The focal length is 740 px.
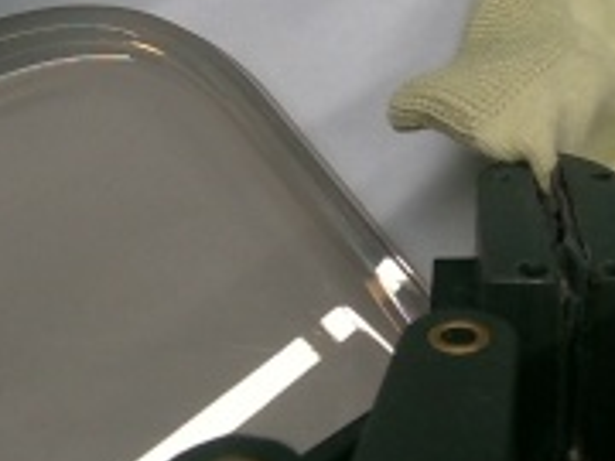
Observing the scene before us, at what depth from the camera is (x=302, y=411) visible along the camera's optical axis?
0.376ft

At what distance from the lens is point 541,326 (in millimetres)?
66

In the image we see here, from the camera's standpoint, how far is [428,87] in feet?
0.35

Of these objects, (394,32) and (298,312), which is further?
(394,32)

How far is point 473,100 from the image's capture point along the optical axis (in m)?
0.10

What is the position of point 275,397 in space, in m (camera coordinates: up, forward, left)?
(-0.025, 0.116, 0.004)

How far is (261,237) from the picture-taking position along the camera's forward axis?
0.13m

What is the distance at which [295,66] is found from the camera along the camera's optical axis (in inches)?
5.62

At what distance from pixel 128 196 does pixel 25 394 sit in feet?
0.11

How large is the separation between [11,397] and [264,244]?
0.04 meters

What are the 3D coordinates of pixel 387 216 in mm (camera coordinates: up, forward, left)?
(2, 129, -14)

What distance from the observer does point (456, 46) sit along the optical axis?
0.14 m

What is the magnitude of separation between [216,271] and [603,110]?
0.219 feet

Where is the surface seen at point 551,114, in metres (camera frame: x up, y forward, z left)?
(0.017, 0.102, -0.035)

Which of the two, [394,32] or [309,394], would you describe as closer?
[309,394]

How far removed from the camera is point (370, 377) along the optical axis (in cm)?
11.6

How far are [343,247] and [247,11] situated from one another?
0.178ft

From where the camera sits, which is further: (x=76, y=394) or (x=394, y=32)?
(x=394, y=32)

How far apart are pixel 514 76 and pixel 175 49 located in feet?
0.22

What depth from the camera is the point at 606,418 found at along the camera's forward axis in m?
0.07

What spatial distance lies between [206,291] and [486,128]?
5.2 centimetres
